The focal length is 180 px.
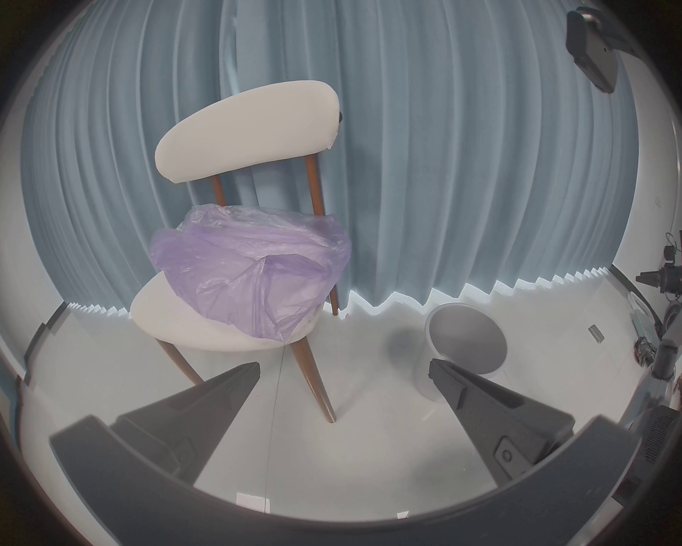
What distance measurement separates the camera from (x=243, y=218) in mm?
357

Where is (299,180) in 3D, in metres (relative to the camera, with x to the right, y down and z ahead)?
(-0.130, -0.295, 0.535)

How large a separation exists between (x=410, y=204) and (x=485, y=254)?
1.436ft

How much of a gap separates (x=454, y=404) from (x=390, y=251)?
0.610 m

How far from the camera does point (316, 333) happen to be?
2.382 feet

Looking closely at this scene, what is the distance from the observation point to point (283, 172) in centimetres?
51.1

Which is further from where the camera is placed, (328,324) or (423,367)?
(328,324)

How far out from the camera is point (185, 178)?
14.23 inches

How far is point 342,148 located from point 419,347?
0.727 m

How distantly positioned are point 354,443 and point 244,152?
2.681ft

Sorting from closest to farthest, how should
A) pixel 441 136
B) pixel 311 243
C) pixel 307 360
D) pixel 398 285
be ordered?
pixel 307 360
pixel 311 243
pixel 441 136
pixel 398 285

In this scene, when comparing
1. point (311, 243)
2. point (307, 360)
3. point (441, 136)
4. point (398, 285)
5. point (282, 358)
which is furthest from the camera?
point (398, 285)

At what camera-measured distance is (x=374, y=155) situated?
44.6cm

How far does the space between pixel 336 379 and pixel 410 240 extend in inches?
21.55

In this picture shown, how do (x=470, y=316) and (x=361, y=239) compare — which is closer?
(x=470, y=316)

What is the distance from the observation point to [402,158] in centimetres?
48.8

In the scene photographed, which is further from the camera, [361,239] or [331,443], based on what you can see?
[361,239]

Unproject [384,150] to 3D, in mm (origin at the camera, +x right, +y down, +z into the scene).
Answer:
(113, -324, 423)

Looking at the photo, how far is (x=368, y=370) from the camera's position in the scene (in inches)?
22.60

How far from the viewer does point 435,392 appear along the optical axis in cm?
44.2

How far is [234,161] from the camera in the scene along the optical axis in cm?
39.9

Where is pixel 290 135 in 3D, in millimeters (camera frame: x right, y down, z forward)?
(-111, -304, 337)

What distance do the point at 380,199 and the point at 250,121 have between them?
0.397m
